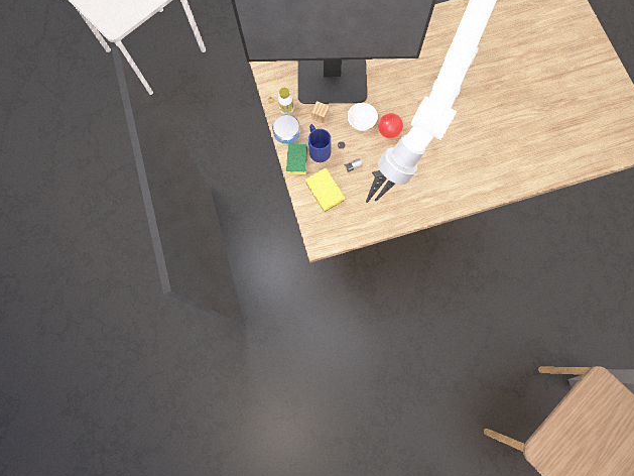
please estimate depth for the bowl at (362,116)
I need it in feet. Digits only.
4.8
Is the bottle at (285,101) less than 8 feet away from where the picture was taken?
yes
The mug at (319,141): less than 2 feet from camera?
no
Depth reading at the sponge at (296,159)? I need it in feet. Digits only.
4.6
Camera-to-pixel (114,182) range? I need it in feet. Digits only.
7.9
How much distance separates the camera from pixel (284,109)? I need it in feet. Digits only.
4.7
Measure the bottle at (285,101) to the bowl at (362,116), straight line. I need it in feet. Digits only.
0.8
Please determine how far apart pixel (513,370) and the sponge at (296,159) are. I need it in feet. Digits only.
4.8
